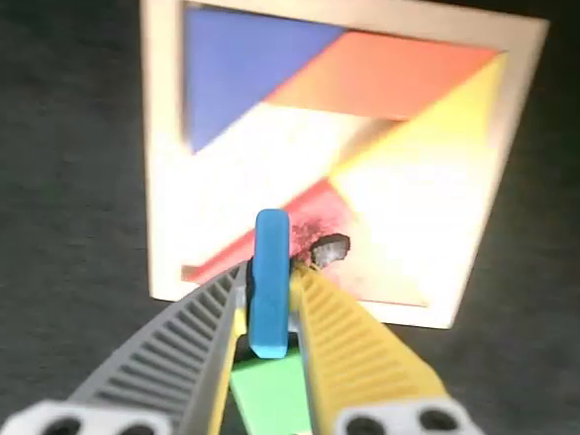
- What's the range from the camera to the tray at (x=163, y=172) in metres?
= 0.16
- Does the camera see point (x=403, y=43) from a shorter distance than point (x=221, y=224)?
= yes
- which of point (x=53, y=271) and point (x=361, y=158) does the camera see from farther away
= point (x=53, y=271)
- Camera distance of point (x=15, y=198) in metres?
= 0.17
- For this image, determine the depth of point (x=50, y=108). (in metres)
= 0.15
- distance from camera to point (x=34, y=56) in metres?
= 0.14
